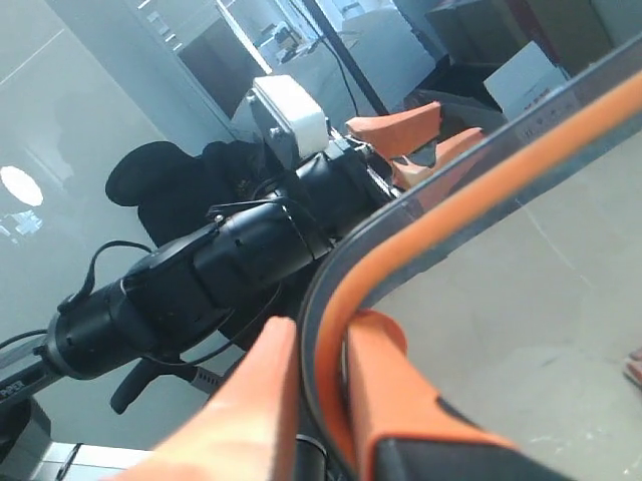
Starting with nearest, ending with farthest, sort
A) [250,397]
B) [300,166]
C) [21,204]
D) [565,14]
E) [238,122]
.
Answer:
[250,397]
[300,166]
[21,204]
[565,14]
[238,122]

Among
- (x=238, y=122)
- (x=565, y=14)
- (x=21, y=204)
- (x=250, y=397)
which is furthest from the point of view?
(x=238, y=122)

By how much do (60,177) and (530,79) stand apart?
1413 mm

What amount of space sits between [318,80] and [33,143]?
101.0cm

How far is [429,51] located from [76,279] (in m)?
1.568

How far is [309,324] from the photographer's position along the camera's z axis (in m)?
0.107

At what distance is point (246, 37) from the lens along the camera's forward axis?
2.589 metres

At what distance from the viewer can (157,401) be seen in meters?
1.648

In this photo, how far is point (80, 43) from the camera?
4.443ft

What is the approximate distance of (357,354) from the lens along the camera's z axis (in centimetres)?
8.8

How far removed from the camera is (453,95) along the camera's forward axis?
5.822 ft

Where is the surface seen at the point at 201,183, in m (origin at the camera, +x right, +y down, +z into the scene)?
(-0.305, -0.091, 1.268)

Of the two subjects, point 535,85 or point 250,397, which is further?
point 535,85

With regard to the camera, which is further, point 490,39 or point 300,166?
point 490,39

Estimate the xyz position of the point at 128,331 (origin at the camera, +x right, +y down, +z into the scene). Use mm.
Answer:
(-147, 86, 384)

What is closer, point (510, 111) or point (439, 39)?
point (510, 111)

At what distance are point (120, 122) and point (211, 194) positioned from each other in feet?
1.262

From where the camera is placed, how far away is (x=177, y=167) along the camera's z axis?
1.248m

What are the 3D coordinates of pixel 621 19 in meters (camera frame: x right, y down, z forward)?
(0.994, -0.660, 1.643)

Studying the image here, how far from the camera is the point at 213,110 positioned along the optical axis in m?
2.380

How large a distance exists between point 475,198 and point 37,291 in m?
1.623

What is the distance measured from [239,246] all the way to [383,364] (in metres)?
0.295

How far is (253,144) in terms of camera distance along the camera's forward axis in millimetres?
1192
